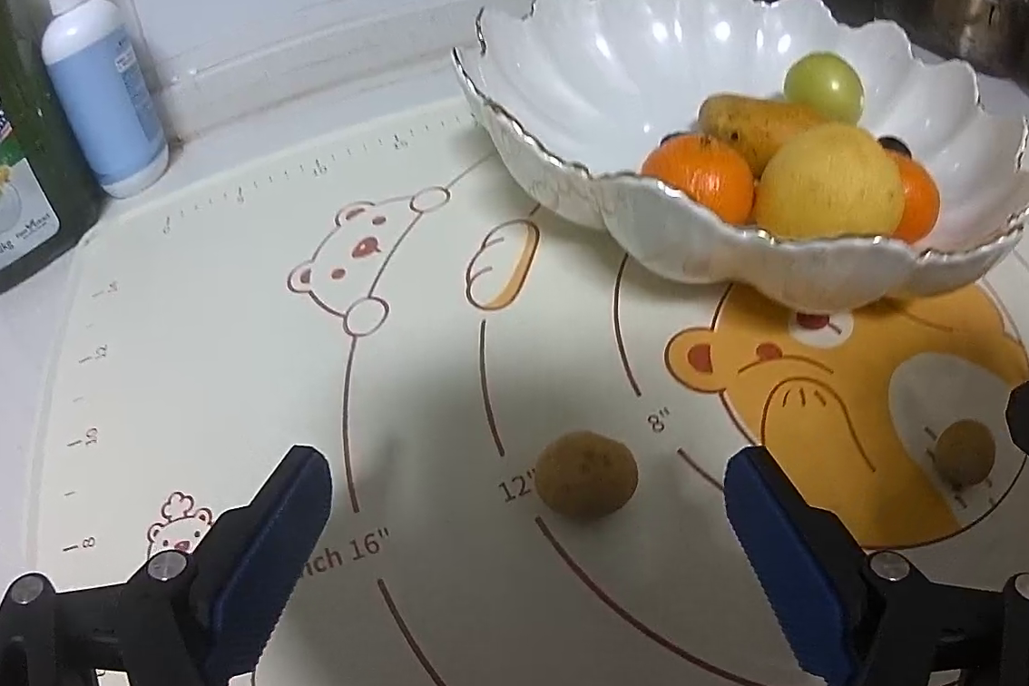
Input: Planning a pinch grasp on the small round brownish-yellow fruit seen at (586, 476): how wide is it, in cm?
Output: A grasp on the small round brownish-yellow fruit seen at (586, 476) requires a jaw opening of about 2.8 centimeters.
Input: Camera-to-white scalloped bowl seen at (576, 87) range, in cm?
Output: The scene depth at the white scalloped bowl seen at (576, 87) is 30.2 centimeters.
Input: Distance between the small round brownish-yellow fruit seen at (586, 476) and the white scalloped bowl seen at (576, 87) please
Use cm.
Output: Straight-line distance, the small round brownish-yellow fruit seen at (586, 476) to the white scalloped bowl seen at (576, 87): 23.3 centimeters.
